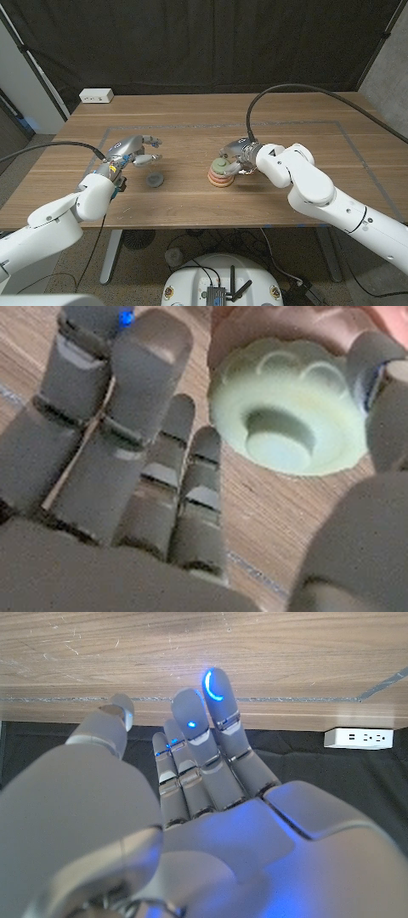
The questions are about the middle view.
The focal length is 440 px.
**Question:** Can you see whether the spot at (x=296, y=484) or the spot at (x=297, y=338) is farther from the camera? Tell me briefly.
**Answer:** Looks like the spot at (x=296, y=484).

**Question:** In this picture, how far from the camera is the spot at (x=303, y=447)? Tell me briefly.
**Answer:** Estimated at 15.6 cm.

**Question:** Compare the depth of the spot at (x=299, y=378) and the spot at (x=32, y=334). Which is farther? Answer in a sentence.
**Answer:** The spot at (x=32, y=334) is more distant.

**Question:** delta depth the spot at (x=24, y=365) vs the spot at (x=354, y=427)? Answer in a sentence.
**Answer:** My estimate is 17.5 cm.

